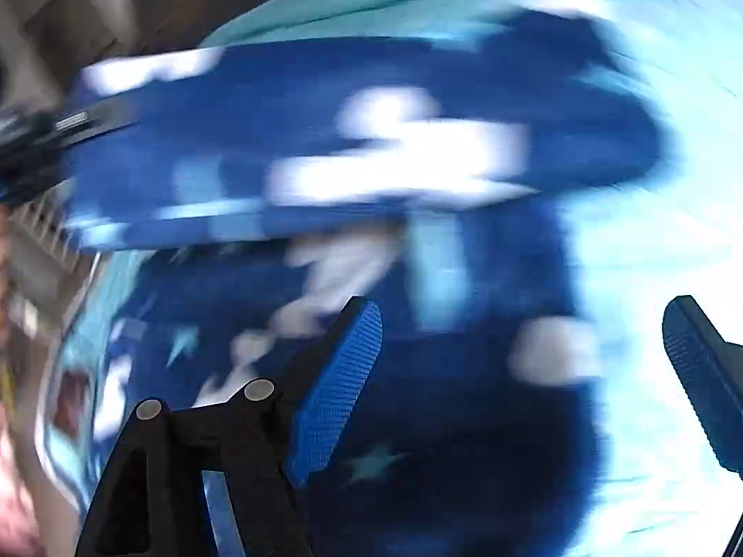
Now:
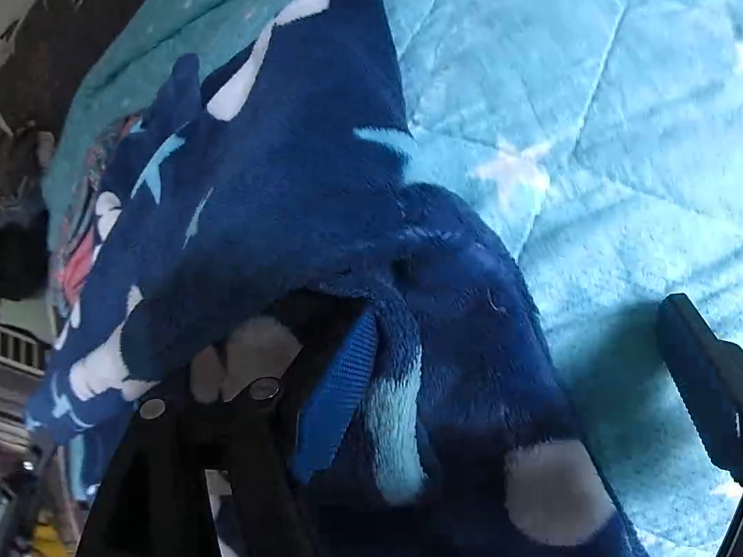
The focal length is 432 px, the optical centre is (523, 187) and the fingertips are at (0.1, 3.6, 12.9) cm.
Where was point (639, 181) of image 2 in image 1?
[689, 208]
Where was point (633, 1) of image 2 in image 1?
[708, 90]
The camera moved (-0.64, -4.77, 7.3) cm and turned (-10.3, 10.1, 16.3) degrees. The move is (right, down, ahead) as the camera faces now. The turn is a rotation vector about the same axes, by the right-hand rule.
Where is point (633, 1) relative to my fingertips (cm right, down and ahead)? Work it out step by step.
Match in image 1: (708, 90)
Lens distortion: too large to triangulate
Depth by eye ≈ 17.9 cm
Right of the camera ≈ 5.0 cm
Down from the camera ≈ -8.4 cm
Offset = (right, down, depth) − fingertips = (5.0, -8.4, 17.9) − (0.1, 3.6, 12.9) = (4.9, -12.0, 5.0) cm
Would the fingertips close on that exact spot? no
